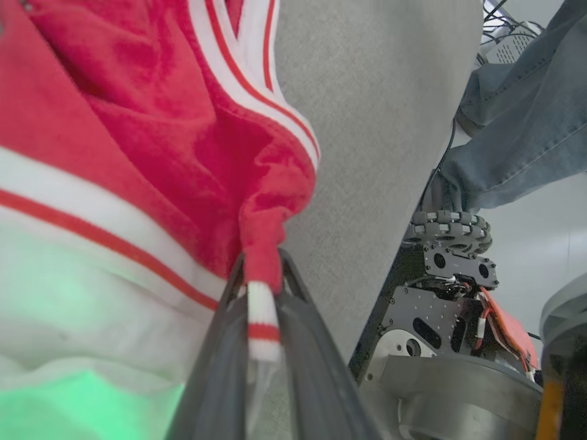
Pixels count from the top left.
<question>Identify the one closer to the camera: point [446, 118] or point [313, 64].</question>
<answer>point [313, 64]</answer>
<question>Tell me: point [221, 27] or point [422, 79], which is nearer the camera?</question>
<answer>point [221, 27]</answer>
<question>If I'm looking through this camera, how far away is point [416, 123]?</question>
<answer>0.226 meters</answer>
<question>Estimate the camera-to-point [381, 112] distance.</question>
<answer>0.205 meters</answer>
